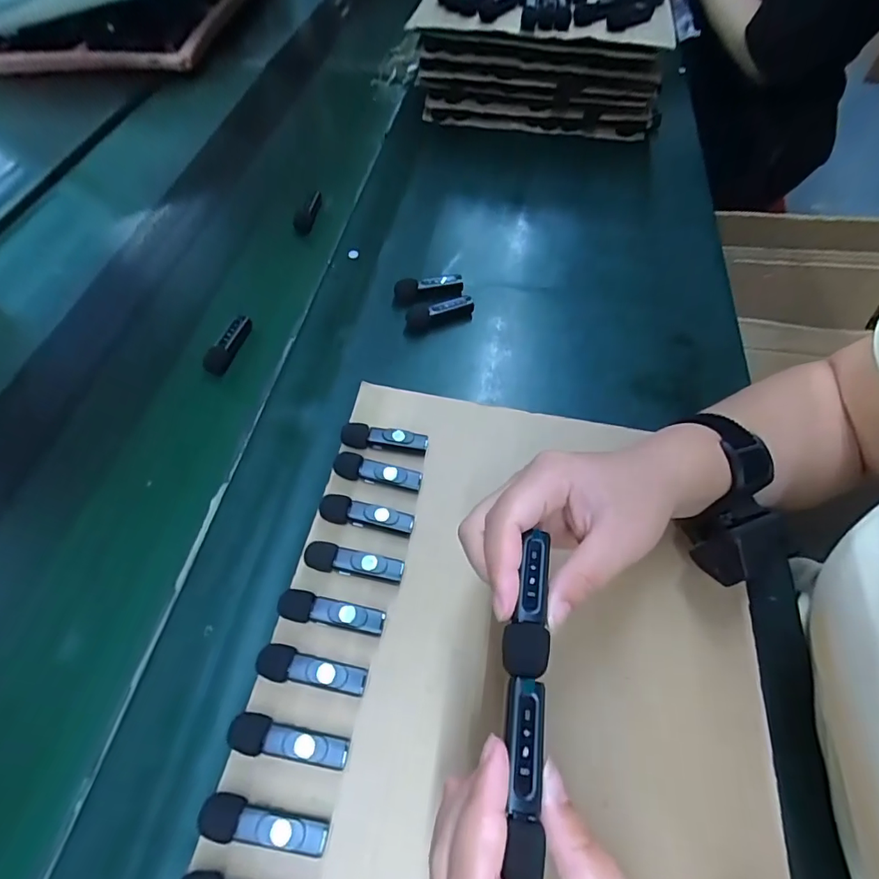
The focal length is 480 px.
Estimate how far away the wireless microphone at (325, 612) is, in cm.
30.2
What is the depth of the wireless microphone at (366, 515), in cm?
33.6
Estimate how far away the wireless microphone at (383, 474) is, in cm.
35.2
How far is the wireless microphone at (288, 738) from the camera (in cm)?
26.7
